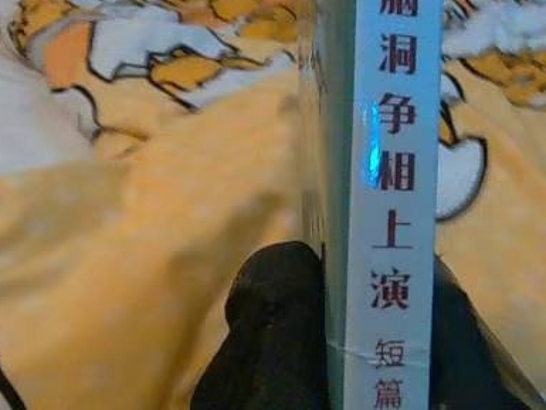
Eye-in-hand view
(1) dist the surface at x=255, y=57 to the surface at x=223, y=48?
Solution: 0.048 m
(2) How far is the surface at x=115, y=125 from where the picture was taken?
Solution: 0.473 m
(3) Depth to the surface at x=223, y=48, please.
Solution: 0.598 m
(4) Checking: how far is the surface at x=386, y=74 from my camera right now?
Solution: 0.061 m
(5) Give me the depth of the surface at x=206, y=23.
Solution: 0.752 m
(6) Find the depth of the surface at x=131, y=319.
Solution: 0.271 m
